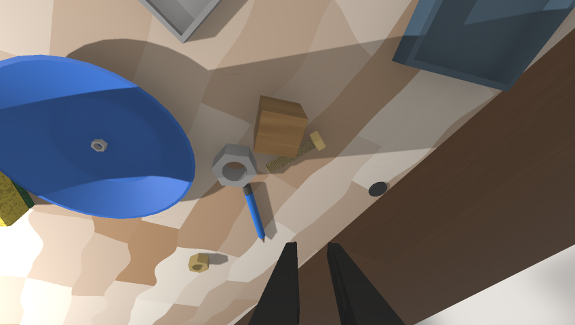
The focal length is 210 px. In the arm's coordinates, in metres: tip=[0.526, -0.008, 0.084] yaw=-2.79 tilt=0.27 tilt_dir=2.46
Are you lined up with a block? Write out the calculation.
Block: pixel (279, 127)
Spot straight below the gripper: (282, 130)
Error right in the image ~ -0.002 m
Error up in the image ~ 0.003 m
Image right, in the arm's axes = (cos(yaw), sin(yaw)) = (cos(-2.79), sin(-2.79)) = (-0.939, -0.344)
Image up, in the arm's axes = (-sin(yaw), cos(yaw)) = (0.344, -0.939)
Move = error right * image right + error up * image up = -0.002 * (-0.939, -0.344) + 0.003 * (0.344, -0.939) = (0.003, -0.002) m
New position = tip + move = (0.526, -0.008) + (0.003, -0.002) = (0.529, -0.010) m
Distance to move = sqrt(0.003**2 + (-0.002)**2) = 0.004 m
Lined up (within 0.02 m)? 0.004 < 0.02, so yes
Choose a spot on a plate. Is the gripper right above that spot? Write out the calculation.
Plate: pixel (65, 130)
Spot straight below the gripper: (282, 130)
Error right in the image ~ -0.183 m
Error up in the image ~ -0.006 m
Image right, in the arm's axes = (cos(yaw), sin(yaw)) = (cos(-2.79), sin(-2.79)) = (-0.939, -0.344)
Image up, in the arm's axes = (-sin(yaw), cos(yaw)) = (0.344, -0.939)
Move = error right * image right + error up * image up = -0.183 * (-0.939, -0.344) + (-0.006) * (0.344, -0.939) = (0.170, 0.069) m
New position = tip + move = (0.526, -0.008) + (0.170, 0.069) = (0.696, 0.061) m
Distance to move = sqrt(0.170**2 + 0.069**2) = 0.183 m
Lined up (within 0.02 m)? 0.183 >= 0.02, so no
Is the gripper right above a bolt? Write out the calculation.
Bolt: pixel (302, 150)
Spot straight below the gripper: (282, 130)
Error right in the image ~ 0.024 m
Error up in the image ~ -0.036 m
Image right, in the arm's axes = (cos(yaw), sin(yaw)) = (cos(-2.79), sin(-2.79)) = (-0.939, -0.344)
Image up, in the arm's axes = (-sin(yaw), cos(yaw)) = (0.344, -0.939)
Move = error right * image right + error up * image up = 0.024 * (-0.939, -0.344) + (-0.036) * (0.344, -0.939) = (-0.035, 0.026) m
New position = tip + move = (0.526, -0.008) + (-0.035, 0.026) = (0.491, 0.018) m
Distance to move = sqrt((-0.035)**2 + 0.026**2) = 0.044 m
Lined up (within 0.02 m)? 0.044 >= 0.02, so no
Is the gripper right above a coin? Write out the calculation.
Coin: pixel (378, 189)
Spot straight below the gripper: (282, 130)
Error right in the image ~ 0.130 m
Error up in the image ~ -0.110 m
Image right, in the arm's axes = (cos(yaw), sin(yaw)) = (cos(-2.79), sin(-2.79)) = (-0.939, -0.344)
Image up, in the arm's axes = (-sin(yaw), cos(yaw)) = (0.344, -0.939)
Move = error right * image right + error up * image up = 0.130 * (-0.939, -0.344) + (-0.110) * (0.344, -0.939) = (-0.160, 0.059) m
New position = tip + move = (0.526, -0.008) + (-0.160, 0.059) = (0.366, 0.051) m
Distance to move = sqrt((-0.160)**2 + 0.059**2) = 0.171 m
Lined up (within 0.02 m)? 0.171 >= 0.02, so no
